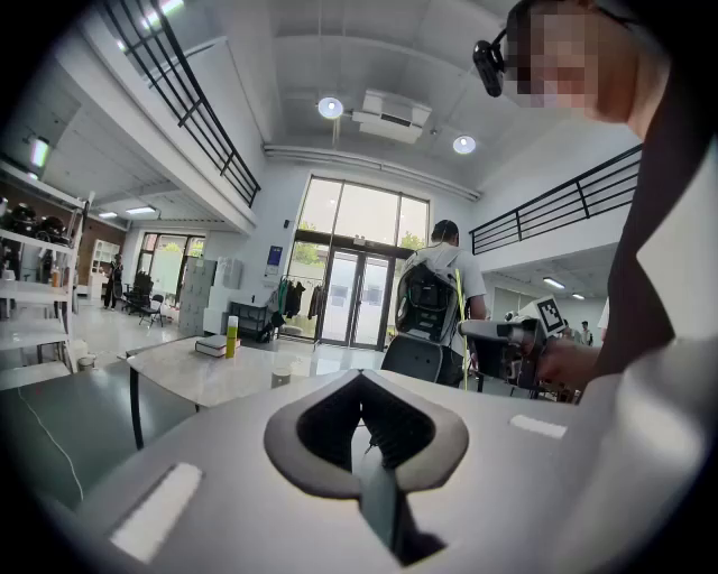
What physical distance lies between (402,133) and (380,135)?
50.6 centimetres

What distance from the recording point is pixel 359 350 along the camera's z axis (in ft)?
12.70

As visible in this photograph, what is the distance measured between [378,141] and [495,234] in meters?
4.01

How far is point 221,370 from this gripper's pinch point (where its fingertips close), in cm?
91.1

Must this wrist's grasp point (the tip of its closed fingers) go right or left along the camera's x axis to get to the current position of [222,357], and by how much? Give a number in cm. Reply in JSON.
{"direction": "left", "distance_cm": 77.7}

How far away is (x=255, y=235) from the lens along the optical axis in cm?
362.0

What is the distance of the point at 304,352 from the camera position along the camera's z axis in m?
3.14

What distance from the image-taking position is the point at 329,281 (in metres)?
4.05

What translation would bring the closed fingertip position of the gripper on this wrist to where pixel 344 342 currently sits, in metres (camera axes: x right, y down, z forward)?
(-0.314, 1.336, 3.863)

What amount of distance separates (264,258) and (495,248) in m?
5.47

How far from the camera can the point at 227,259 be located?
3.15 metres

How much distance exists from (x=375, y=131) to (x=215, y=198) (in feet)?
12.04

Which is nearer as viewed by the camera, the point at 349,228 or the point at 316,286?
the point at 316,286

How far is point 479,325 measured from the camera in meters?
0.23

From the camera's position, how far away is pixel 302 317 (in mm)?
3931

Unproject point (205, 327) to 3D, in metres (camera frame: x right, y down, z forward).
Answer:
(-3.226, 0.910, 2.838)

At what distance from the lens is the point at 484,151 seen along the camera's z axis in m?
3.37

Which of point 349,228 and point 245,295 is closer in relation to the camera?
point 245,295

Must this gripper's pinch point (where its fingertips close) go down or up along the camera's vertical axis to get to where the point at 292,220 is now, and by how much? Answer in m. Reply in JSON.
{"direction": "up", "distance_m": 1.617}

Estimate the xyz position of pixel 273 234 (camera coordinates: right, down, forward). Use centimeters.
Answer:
(-199.6, -119.7, 368.5)

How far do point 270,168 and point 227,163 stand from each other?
5.797 feet

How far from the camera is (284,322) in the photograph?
11.472ft

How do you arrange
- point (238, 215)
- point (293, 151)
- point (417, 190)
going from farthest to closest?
1. point (417, 190)
2. point (293, 151)
3. point (238, 215)

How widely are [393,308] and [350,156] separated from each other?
399.7 cm

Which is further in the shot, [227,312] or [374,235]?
[374,235]

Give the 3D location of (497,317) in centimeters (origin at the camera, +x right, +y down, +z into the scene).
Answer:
(397.0, 92.7, 396.8)

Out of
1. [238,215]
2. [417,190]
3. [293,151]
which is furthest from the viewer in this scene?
[417,190]
